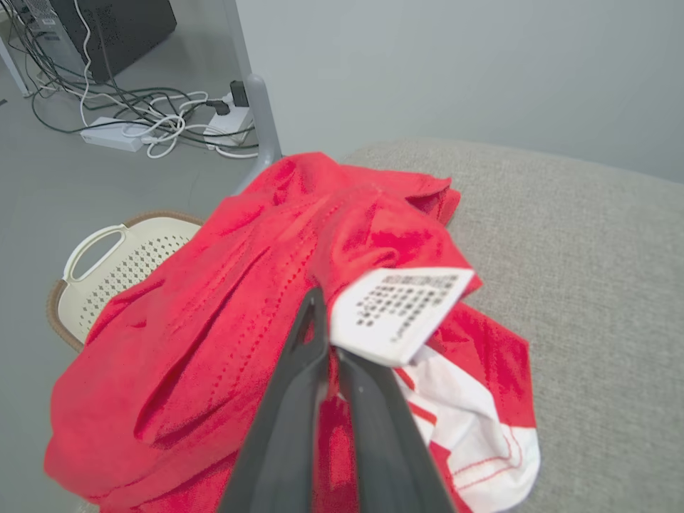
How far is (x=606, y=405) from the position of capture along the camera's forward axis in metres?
0.139

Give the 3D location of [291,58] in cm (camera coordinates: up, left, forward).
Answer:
(32.8, 8.4, 58.7)

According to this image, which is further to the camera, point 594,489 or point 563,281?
point 563,281

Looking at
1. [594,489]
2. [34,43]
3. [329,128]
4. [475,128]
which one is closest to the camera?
[594,489]

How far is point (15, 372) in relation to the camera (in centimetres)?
56.4

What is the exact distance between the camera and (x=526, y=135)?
1.690 feet

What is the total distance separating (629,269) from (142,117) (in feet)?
3.837

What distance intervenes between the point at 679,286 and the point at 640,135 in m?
0.390

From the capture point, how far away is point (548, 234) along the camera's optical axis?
0.208 metres

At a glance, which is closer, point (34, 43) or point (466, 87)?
point (466, 87)

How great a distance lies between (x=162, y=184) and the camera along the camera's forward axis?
0.846 m

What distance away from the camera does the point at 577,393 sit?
14.4cm

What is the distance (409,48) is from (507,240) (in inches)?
16.04

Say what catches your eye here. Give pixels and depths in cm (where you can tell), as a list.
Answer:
- garment (226, 307)
- power strip (114, 135): 95.7 cm
- cream perforated basket (113, 264): 54.9 cm

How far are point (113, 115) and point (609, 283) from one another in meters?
1.270

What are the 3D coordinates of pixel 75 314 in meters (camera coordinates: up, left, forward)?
(-0.083, 0.379, 0.484)

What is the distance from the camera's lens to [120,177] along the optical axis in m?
0.871

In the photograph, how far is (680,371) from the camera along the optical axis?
146 mm
